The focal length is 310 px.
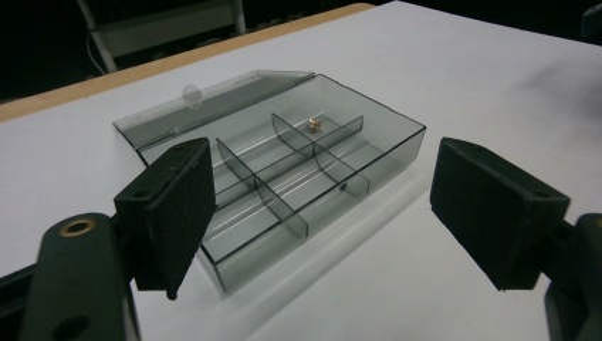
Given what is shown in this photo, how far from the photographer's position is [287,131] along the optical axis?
281 mm

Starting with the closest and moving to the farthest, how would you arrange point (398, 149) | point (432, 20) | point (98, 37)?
point (398, 149) → point (432, 20) → point (98, 37)

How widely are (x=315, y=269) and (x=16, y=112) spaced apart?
0.41 m

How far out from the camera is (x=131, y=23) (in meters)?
1.44

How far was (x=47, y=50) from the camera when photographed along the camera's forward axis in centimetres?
132.6

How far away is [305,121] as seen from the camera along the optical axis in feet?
1.05

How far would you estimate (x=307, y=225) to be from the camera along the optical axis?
198 millimetres

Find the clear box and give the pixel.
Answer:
[284, 171]

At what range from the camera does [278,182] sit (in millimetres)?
251

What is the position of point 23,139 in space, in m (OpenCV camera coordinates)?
(-0.285, -0.032, 0.314)

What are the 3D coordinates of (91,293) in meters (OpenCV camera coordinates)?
(-0.035, 0.021, 0.051)

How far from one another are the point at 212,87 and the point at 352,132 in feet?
0.63

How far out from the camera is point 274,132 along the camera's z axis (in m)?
0.30

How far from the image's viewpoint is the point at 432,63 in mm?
424

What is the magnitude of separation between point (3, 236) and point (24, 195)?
0.143 ft

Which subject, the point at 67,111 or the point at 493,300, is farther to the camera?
the point at 67,111

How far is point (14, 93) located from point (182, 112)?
1.50 meters

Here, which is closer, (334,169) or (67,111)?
(334,169)
